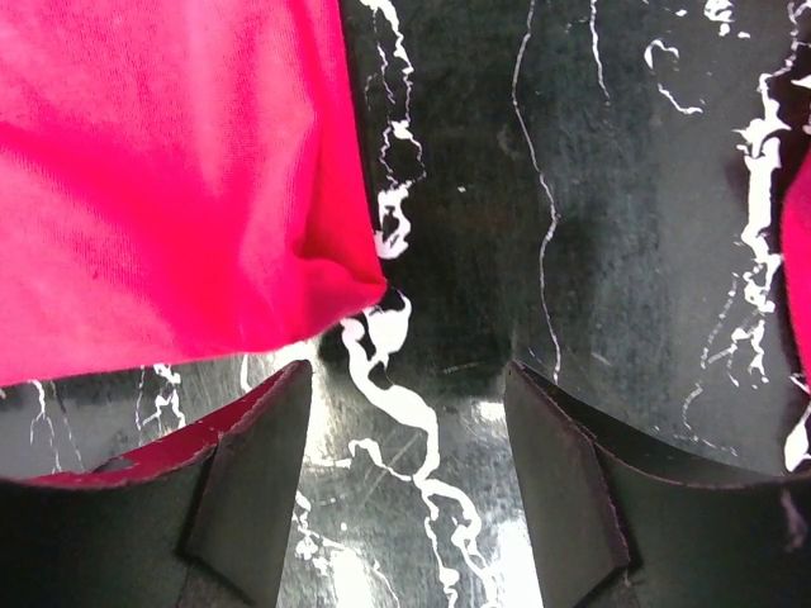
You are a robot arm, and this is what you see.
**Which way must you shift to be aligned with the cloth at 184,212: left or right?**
left

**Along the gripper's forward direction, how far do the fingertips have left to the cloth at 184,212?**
3.3 centimetres

